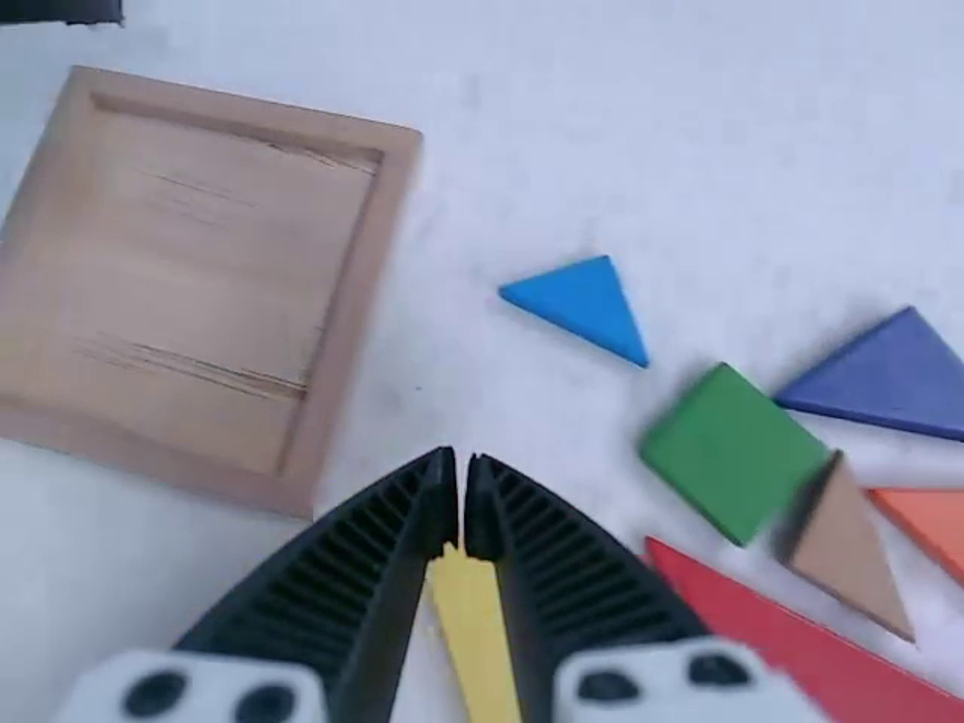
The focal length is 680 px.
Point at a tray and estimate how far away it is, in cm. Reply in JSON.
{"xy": [196, 286], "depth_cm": 20.8}
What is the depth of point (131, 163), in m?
0.22
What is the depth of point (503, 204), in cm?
21.1
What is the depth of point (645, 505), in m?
0.19
